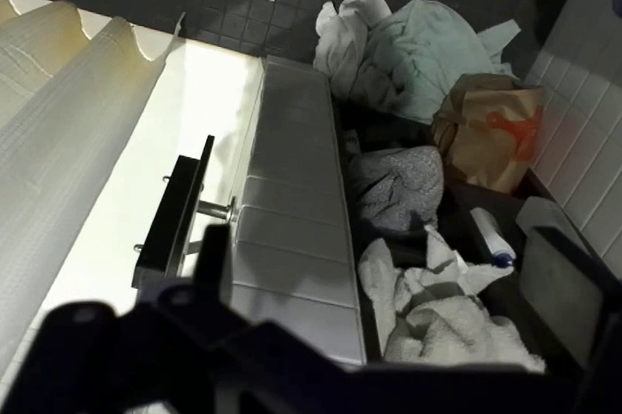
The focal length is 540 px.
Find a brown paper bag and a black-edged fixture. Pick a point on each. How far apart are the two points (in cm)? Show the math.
Brown paper bag: at (490, 133), depth ~ 99.8 cm
Black-edged fixture: at (175, 211), depth ~ 74.2 cm
Difference across the image ~ 54.5 cm
Depth difference = 99.8 - 74.2 = 25.6 cm
Total distance = sqrt(difference across the image**2 + depth difference**2) = sqrt(54.5**2 + 25.6**2) = 60.2 cm
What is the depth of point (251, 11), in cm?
118.1
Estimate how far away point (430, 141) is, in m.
1.132
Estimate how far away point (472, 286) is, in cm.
69.8
